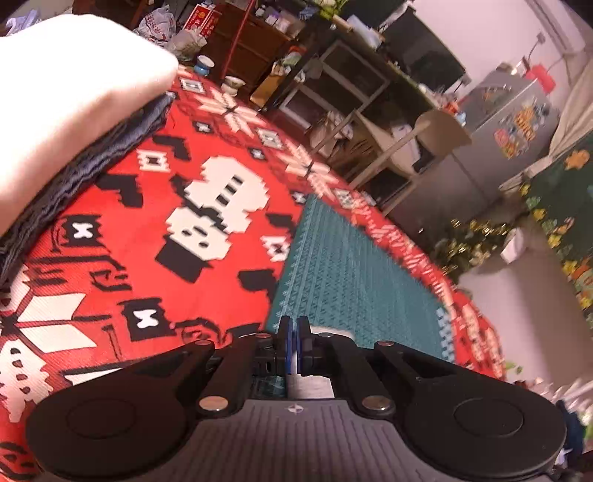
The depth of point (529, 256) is 3.7 feet.
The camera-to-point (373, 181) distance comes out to 5.6 feet.
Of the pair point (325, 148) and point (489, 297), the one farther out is point (325, 148).
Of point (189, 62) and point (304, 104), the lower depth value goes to point (189, 62).
